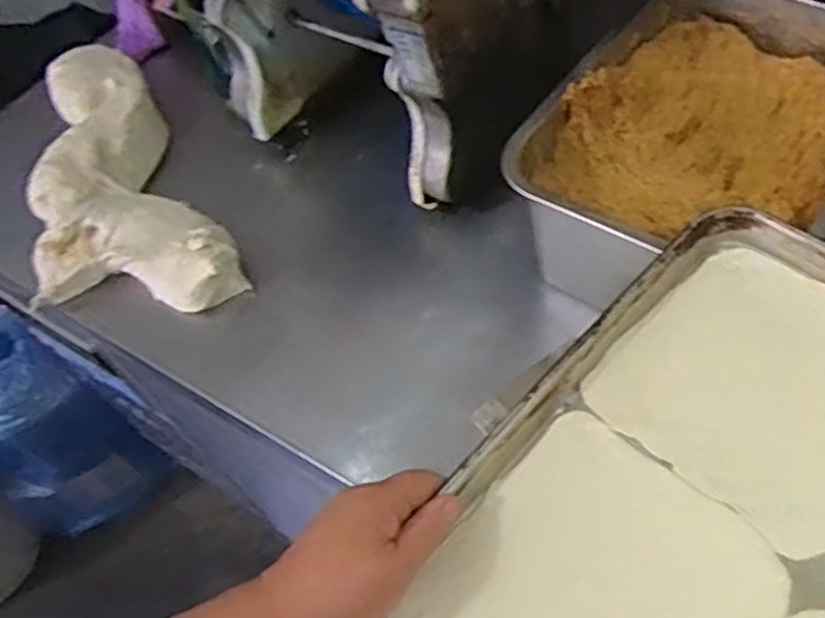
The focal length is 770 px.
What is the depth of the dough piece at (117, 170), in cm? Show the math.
Endpoints: (83, 45), (83, 293)
Physical span ≈ 26.4 cm
Span in the image = 293 - 45 = 248 px
Distance = focal length × physical span / span in the image = 770 × 26.4 / 248 = 82.0 cm
